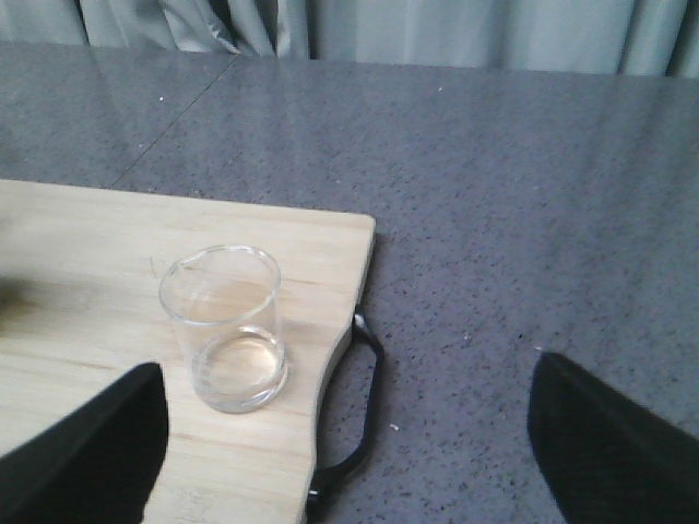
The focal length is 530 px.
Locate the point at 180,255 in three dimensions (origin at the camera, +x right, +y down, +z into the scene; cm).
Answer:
(-10.6, 0.3, 33.0)

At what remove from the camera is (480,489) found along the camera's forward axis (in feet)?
0.759

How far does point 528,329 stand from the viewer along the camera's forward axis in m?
0.302

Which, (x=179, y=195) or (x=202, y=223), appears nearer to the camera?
(x=202, y=223)

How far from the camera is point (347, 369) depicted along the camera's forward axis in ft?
0.924

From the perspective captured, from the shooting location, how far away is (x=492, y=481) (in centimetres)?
23.4

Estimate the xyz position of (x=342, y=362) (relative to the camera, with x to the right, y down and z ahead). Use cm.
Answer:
(-0.6, 6.0, 28.5)

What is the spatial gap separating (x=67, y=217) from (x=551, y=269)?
0.320 m

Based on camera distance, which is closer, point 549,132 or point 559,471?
point 559,471

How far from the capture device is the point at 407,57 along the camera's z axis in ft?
2.031

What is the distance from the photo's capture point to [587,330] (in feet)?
0.987

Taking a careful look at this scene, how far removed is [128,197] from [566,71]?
473 millimetres

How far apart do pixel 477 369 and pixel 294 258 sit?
125mm

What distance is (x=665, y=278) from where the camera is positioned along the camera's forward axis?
1.092 ft

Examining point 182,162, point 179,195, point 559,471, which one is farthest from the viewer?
point 182,162

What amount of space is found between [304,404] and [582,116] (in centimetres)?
40.8

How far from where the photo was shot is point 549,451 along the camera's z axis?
10.8 centimetres

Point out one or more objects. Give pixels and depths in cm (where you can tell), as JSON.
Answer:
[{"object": "beaker", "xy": [224, 328]}, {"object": "black loop handle", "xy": [360, 415], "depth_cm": 26.0}]
